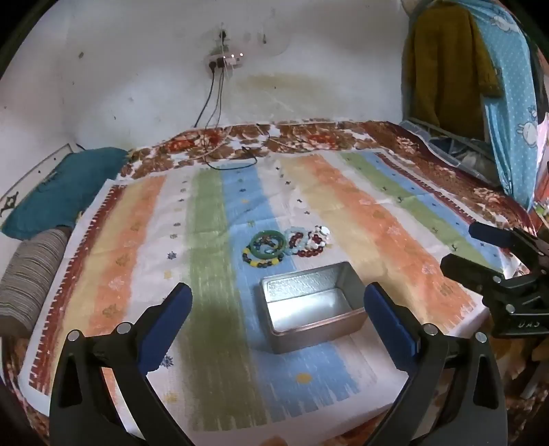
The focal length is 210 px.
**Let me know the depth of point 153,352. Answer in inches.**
Close to 2.4 inches.

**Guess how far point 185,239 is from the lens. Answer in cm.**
44.6 centimetres or so.

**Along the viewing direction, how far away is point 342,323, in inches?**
Roughly 9.7 inches.

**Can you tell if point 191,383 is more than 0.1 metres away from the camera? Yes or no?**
yes

